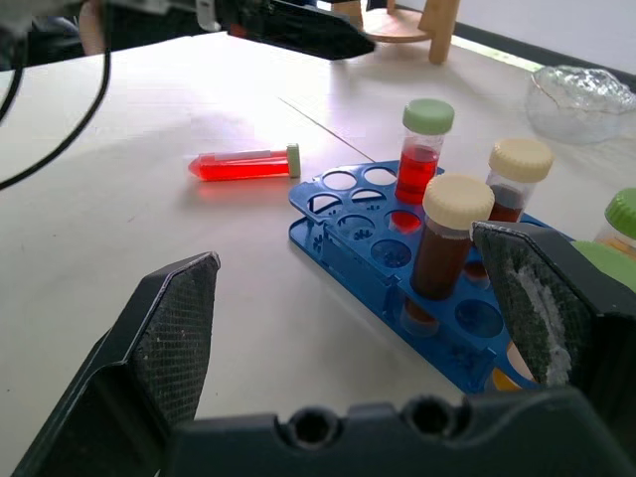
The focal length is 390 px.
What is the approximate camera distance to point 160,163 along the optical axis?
16.13 inches

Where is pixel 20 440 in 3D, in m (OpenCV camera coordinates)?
(-0.158, 0.110, 0.209)

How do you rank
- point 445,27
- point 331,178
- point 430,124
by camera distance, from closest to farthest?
point 430,124 → point 331,178 → point 445,27

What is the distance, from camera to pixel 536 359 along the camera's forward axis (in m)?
0.074

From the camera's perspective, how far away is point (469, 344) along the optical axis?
206mm

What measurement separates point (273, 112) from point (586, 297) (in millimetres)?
490

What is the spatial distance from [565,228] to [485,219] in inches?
8.98

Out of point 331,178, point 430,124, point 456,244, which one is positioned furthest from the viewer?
point 331,178

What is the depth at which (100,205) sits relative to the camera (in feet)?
1.162

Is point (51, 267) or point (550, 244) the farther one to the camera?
point (51, 267)

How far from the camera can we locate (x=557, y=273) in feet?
0.217

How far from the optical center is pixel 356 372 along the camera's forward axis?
247 mm

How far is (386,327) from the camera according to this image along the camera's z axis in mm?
273

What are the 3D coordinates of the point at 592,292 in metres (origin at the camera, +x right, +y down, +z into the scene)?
(0.044, 0.009, 0.061)

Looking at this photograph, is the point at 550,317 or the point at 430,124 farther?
the point at 430,124

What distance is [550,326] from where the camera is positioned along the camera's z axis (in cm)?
6.9

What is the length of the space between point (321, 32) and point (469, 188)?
0.135 meters

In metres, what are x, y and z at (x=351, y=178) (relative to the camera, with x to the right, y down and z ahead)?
(0.035, -0.056, 0.367)

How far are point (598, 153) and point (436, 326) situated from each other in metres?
0.386

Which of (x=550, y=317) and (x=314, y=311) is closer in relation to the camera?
(x=550, y=317)

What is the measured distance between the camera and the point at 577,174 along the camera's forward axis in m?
0.430

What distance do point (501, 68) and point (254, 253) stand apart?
2.000 ft

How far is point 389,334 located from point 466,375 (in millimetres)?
59
